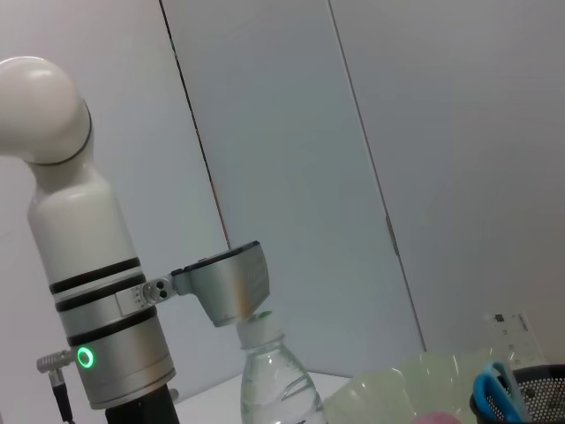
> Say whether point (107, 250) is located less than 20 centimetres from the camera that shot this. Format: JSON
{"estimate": false}
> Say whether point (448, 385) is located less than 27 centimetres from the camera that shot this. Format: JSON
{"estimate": false}
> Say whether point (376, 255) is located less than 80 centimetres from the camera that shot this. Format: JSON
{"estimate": true}
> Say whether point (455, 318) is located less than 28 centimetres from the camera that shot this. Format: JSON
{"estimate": false}
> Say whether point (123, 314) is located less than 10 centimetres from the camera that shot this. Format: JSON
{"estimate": false}
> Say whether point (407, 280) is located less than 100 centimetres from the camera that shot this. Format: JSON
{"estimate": true}
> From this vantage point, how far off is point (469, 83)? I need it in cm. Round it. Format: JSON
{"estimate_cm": 50}
